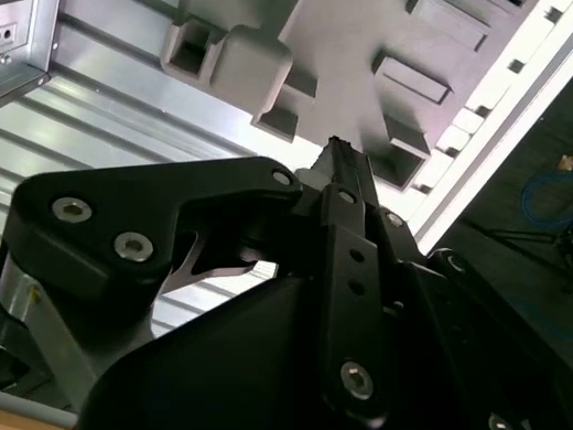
Prompt: Depth estimate for the grey moulded fixture located at (333, 23), please. (Unit: cm) Reply in plain English.
Response: The grey moulded fixture located at (333, 23) is at a depth of 29.4 centimeters.

Prompt: How much farther than the surface at (67, 388) is the surface at (540, 239) from the camera, in cm? Reply in plain English.
Response: The extra depth of the surface at (540, 239) over the surface at (67, 388) is 115.3 centimeters.

Prompt: How far are the surface at (540, 239) and the grey moulded fixture located at (333, 23) from each other, in cm? Reply in plain English.
Response: The 3D distance between the surface at (540, 239) and the grey moulded fixture located at (333, 23) comes to 119.0 centimeters.

Prompt: depth check: the surface at (281, 311) vs the surface at (103, 101), which is farther
Reply in plain English.
Response: Checking the surface at (281, 311) against the surface at (103, 101), the farther from the camera turns out to be the surface at (103, 101).

Prompt: How far is the surface at (112, 335) from me, looking through this camera, in cm? Reply in plain English.
Response: The scene depth at the surface at (112, 335) is 7.6 centimeters.

Prompt: How far is the surface at (433, 319) from where the picture was taken, in cm? Reply in plain English.
Response: The depth of the surface at (433, 319) is 8.7 centimeters.

Prompt: What distance is the surface at (28, 189) from the camera at, in cm? Reply in plain English.
Response: The estimated depth of the surface at (28, 189) from the camera is 7.9 centimeters.

Prompt: Give me the direct distance from the surface at (281, 311) to the surface at (103, 101). (Unit: cm) Reply in plain English.
Response: A straight line from the surface at (281, 311) to the surface at (103, 101) would be 32.4 centimeters long.

